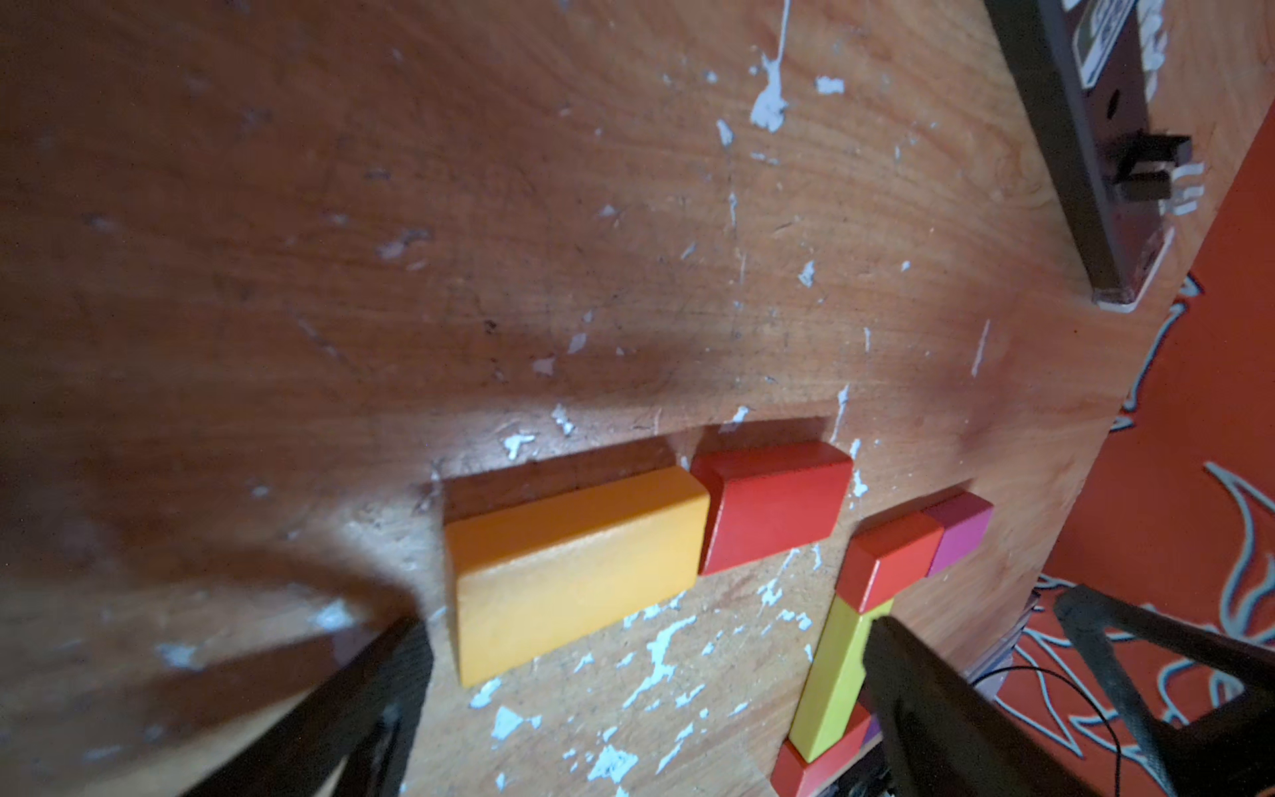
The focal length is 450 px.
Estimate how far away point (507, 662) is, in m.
0.09
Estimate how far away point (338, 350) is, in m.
0.07
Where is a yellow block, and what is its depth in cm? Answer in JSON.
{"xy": [555, 566], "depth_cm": 9.0}
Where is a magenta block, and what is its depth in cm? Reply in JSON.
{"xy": [963, 513], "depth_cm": 24.0}
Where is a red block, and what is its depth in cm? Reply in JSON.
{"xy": [777, 491], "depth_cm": 12.9}
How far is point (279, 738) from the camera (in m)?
0.07
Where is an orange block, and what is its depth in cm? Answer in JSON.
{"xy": [887, 562], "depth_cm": 19.5}
